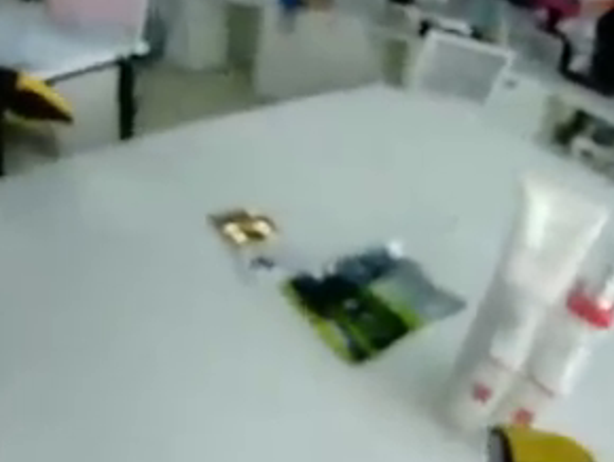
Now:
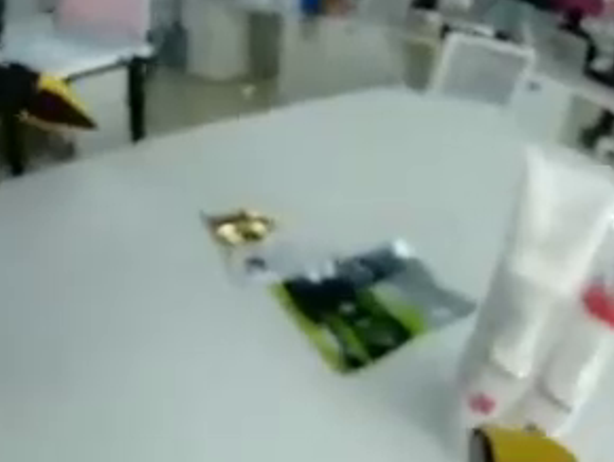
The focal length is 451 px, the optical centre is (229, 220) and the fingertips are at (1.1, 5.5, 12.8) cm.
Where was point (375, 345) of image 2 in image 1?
[377, 338]
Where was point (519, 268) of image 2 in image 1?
[514, 277]
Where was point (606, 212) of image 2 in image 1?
[592, 230]
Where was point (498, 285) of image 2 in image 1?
[495, 291]
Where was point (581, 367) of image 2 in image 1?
[566, 360]
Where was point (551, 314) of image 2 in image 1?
[542, 316]
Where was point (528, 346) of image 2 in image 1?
[522, 343]
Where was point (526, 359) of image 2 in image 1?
[519, 354]
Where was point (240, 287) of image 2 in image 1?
[247, 284]
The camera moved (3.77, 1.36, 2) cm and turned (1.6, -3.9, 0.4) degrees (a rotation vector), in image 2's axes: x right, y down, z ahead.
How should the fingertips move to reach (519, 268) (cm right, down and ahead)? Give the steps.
Same point in image 1: (514, 277)
Lens distortion: too large to triangulate
Estimated depth ≈ 21.1 cm
Right of the camera ≈ 16.0 cm
Down from the camera ≈ 2.6 cm
From the fingertips = (right, down, depth) − fingertips = (16.0, 2.6, 21.1) − (1.1, 5.5, 12.8) = (14.9, -2.9, 8.3) cm
Between the fingers? no
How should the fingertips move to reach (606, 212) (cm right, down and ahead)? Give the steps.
Same point in image 1: (592, 230)
Lens distortion: too large to triangulate
Estimated depth ≈ 17.1 cm
Right of the camera ≈ 19.3 cm
Down from the camera ≈ -0.4 cm
From the fingertips = (right, down, depth) − fingertips = (19.3, -0.4, 17.1) − (1.1, 5.5, 12.8) = (18.2, -5.9, 4.3) cm
Between the fingers? no
